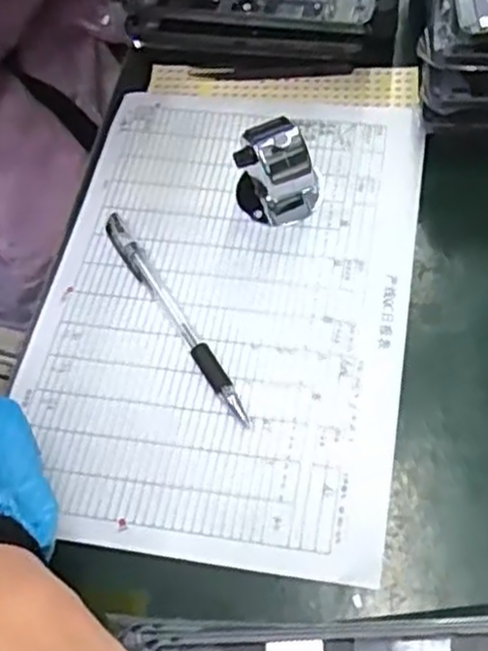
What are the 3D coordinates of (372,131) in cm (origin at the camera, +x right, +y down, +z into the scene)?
(8.4, -12.7, 48.5)

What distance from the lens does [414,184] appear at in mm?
460

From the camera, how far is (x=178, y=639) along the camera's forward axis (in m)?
0.230

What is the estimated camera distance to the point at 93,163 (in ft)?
1.698

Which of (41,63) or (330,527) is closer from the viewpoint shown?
(330,527)

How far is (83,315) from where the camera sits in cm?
45.1

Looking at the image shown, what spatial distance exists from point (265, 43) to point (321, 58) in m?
0.041

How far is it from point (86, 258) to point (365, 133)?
7.65 inches

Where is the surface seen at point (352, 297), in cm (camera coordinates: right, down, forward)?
(6.3, -1.7, 43.4)

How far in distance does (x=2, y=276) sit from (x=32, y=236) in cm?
6.0

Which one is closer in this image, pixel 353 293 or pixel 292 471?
pixel 292 471

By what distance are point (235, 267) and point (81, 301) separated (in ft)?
0.303

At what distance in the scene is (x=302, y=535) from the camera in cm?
37.8

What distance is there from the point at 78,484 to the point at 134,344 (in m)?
0.081

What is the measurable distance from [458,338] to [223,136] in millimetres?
206

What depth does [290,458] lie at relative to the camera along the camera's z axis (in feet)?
1.301

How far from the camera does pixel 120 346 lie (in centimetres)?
44.1

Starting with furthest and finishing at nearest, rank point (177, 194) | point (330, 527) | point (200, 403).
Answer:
point (177, 194) > point (200, 403) > point (330, 527)

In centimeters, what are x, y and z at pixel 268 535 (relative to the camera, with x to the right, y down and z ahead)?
(1.3, 10.1, 38.0)

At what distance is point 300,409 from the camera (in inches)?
16.01

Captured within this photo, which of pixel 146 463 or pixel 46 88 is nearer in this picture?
pixel 146 463

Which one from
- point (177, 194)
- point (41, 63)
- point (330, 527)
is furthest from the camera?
point (41, 63)

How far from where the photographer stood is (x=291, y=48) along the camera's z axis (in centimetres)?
49.6
